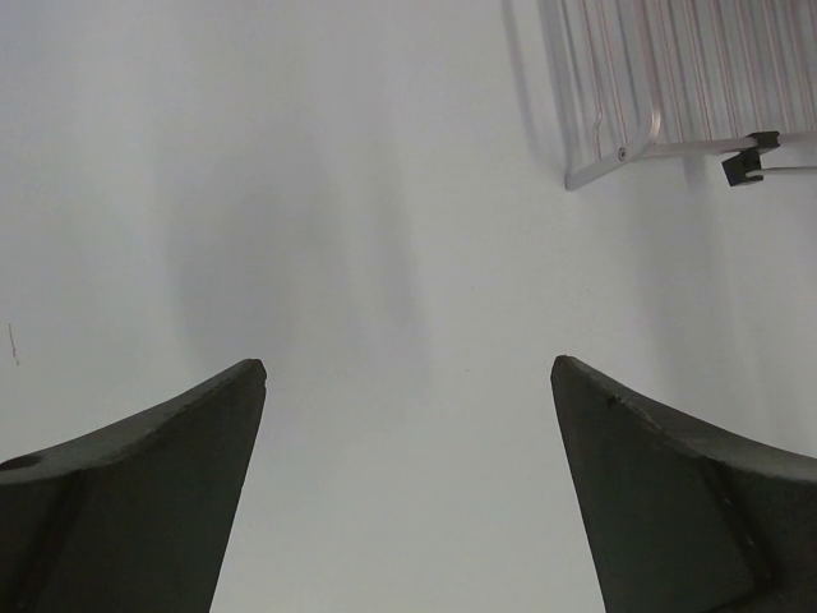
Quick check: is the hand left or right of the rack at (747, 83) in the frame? left
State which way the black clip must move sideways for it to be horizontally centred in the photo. left
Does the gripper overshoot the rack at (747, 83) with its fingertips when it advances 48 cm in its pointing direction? Yes.
